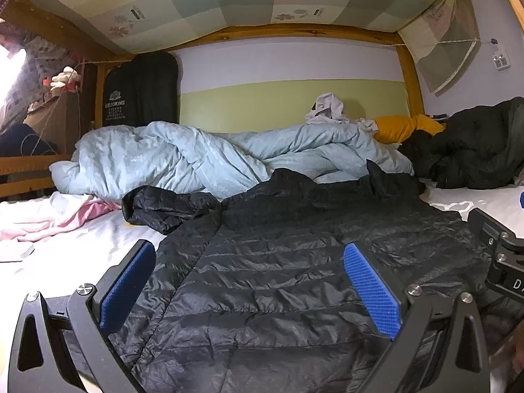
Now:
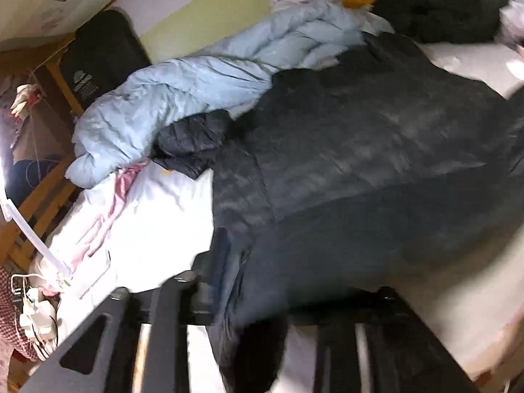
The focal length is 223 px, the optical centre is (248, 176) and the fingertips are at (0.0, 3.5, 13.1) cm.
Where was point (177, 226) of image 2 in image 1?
[96, 271]
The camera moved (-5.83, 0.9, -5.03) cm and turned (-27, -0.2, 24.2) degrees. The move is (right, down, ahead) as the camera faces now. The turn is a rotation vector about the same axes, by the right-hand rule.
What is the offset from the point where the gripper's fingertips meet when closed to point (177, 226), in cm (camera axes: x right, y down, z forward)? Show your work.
In image 1: (96, 271)
Lens distortion: too large to triangulate
Estimated depth ≈ 36.4 cm
Right of the camera ≈ -12.2 cm
Down from the camera ≈ 8.7 cm
From the fingertips = (right, down, depth) − fingertips = (-12.2, 8.7, 36.4) − (0.0, 3.5, 13.1) = (-12.2, 5.2, 23.3) cm
Between the fingers? no
